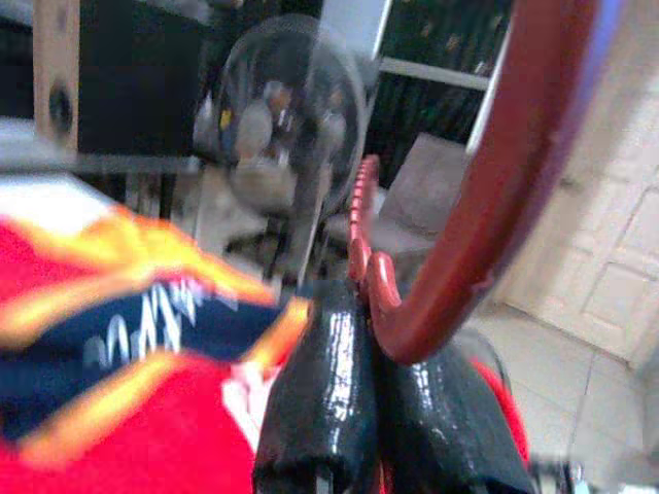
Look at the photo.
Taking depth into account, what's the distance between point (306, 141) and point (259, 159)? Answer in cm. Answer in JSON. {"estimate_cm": 11.2}
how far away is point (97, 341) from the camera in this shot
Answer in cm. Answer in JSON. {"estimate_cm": 28.0}
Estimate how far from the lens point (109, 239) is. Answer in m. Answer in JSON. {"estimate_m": 0.530}
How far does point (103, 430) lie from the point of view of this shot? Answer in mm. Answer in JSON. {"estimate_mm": 236}
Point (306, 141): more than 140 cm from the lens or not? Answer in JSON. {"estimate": false}
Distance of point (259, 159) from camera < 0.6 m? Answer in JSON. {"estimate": false}
